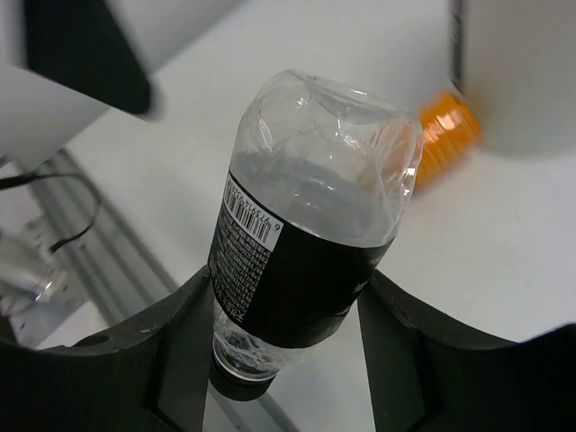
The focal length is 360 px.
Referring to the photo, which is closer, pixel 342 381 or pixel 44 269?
pixel 342 381

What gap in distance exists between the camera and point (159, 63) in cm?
68.8

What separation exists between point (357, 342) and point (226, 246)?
223 millimetres

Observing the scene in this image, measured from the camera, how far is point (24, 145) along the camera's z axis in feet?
1.996

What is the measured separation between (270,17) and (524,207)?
54.5 centimetres

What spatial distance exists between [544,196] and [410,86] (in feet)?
0.684

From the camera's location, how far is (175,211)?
1.463 ft

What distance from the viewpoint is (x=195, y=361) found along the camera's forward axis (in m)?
0.103

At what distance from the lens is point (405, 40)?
1.635 feet

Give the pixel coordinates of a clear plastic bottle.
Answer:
(306,261)

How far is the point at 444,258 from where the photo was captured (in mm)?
316

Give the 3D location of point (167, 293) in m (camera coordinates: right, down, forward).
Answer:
(-0.135, 0.082, 0.383)

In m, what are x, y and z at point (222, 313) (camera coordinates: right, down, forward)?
(-0.025, 0.034, 0.125)

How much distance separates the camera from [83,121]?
64.5 cm

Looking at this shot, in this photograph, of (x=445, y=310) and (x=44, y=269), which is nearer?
(x=445, y=310)

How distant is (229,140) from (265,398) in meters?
0.328

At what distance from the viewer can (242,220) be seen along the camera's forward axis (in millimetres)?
104

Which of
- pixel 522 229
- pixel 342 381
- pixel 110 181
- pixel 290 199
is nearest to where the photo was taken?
pixel 290 199
